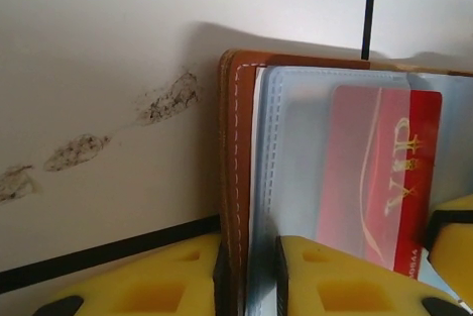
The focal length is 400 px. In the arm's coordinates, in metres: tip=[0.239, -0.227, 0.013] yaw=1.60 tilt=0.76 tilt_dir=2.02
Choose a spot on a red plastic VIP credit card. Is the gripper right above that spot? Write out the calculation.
Red plastic VIP credit card: pixel (383, 130)
Where the gripper would land: (252, 253)
Error right in the image ~ 0.045 m
Error up in the image ~ 0.024 m
Image right, in the arm's axes = (cos(yaw), sin(yaw)) = (cos(1.60), sin(1.60)) = (-0.029, 1.000)
Image up, in the arm's axes = (-sin(yaw), cos(yaw)) = (-1.000, -0.029)
Move = error right * image right + error up * image up = 0.045 * (-0.029, 1.000) + 0.024 * (-1.000, -0.029) = (-0.025, 0.044) m
Goal = tip + move = (0.239, -0.227) + (-0.025, 0.044) = (0.214, -0.183) m
Distance to move = sqrt((-0.025)**2 + 0.044**2) = 0.051 m
Lined up (within 0.02 m)? 0.051 >= 0.02, so no
